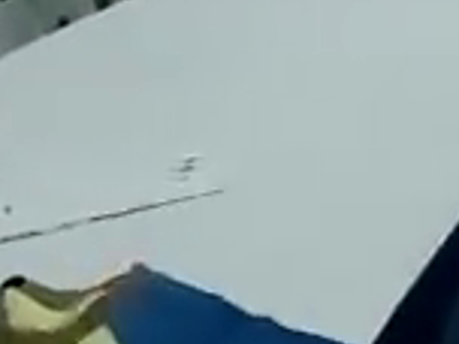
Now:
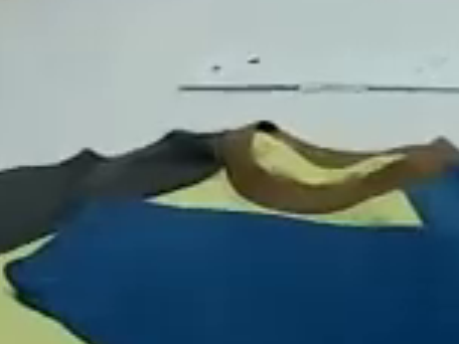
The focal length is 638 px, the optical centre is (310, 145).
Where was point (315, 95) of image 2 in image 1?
[54, 235]
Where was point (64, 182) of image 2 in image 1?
out of view
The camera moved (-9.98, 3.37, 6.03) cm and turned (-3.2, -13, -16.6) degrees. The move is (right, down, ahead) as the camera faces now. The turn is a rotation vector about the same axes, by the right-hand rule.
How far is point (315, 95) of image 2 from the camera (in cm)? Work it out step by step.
In image 1: (54, 235)
Lens distortion: too large to triangulate
Depth ≈ 43.4 cm
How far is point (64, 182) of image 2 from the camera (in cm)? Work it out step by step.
In image 1: out of view, so can't triangulate
Depth ≈ 41.4 cm
